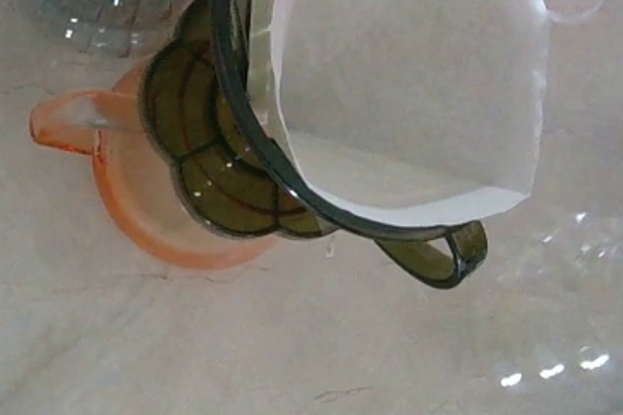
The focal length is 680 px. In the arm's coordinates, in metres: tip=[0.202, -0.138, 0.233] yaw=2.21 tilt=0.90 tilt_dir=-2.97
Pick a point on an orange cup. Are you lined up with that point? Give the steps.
Orange cup: at (133, 204)
Spot straight below the gripper: (38, 364)
Gap right in the image ≈ 0.032 m
Gap up in the image ≈ 0.068 m
Image right, in the arm's axes = (cos(yaw), sin(yaw)) = (cos(2.21), sin(2.21)) = (-0.597, 0.803)
Image up, in the arm's axes = (-sin(yaw), cos(yaw)) = (-0.803, -0.597)
Move = gap right · image right + gap up · image up = 0.032 · (-0.597, 0.803) + 0.068 · (-0.803, -0.597) = (-0.074, -0.015) m
New position = tip + move = (0.202, -0.138) + (-0.074, -0.015) = (0.128, -0.153) m
Length of the move = √((-0.074)² + (-0.015)²) = 0.076 m
Lined up (within 0.02 m)? 0.076 ≥ 0.02, so no
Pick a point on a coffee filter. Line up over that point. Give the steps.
Coffee filter: at (409, 42)
Spot straight below the gripper: (38, 364)
Gap right in the image ≈ 0.080 m
Gap up in the image ≈ 0.099 m
Image right, in the arm's axes = (cos(yaw), sin(yaw)) = (cos(2.21), sin(2.21)) = (-0.597, 0.803)
Image up, in the arm's axes = (-sin(yaw), cos(yaw)) = (-0.803, -0.597)
Move = gap right · image right + gap up · image up = 0.080 · (-0.597, 0.803) + 0.099 · (-0.803, -0.597) = (-0.127, 0.005) m
New position = tip + move = (0.202, -0.138) + (-0.127, 0.005) = (0.075, -0.133) m
Length of the move = √((-0.127)² + 0.005²) = 0.127 m
Lined up to begin with (within 0.02 m)? 0.127 ≥ 0.02, so no
